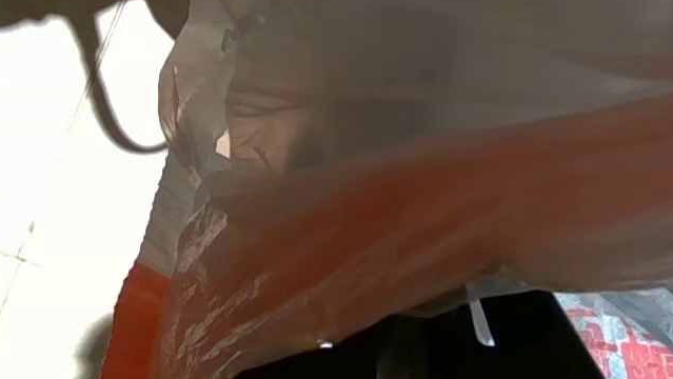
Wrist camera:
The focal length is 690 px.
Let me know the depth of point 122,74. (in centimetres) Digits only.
35.0

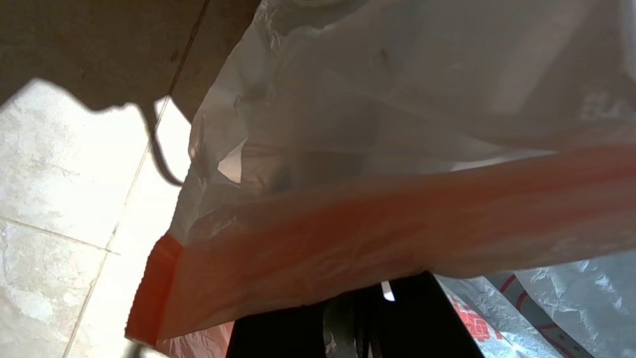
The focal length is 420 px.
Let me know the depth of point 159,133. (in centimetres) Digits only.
34.5

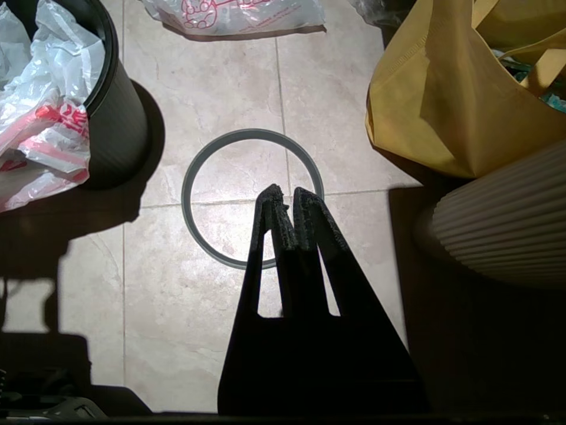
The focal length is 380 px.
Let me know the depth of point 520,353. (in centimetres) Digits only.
67.0

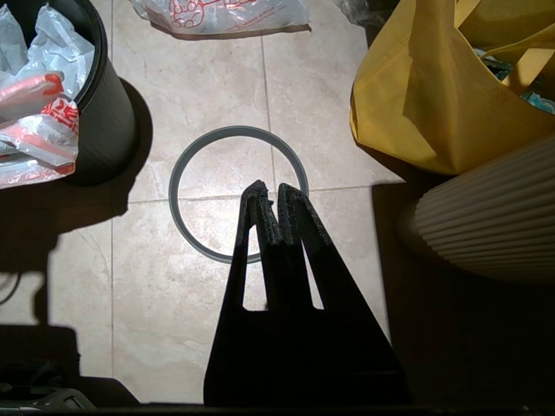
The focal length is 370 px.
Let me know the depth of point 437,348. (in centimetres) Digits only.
66.6

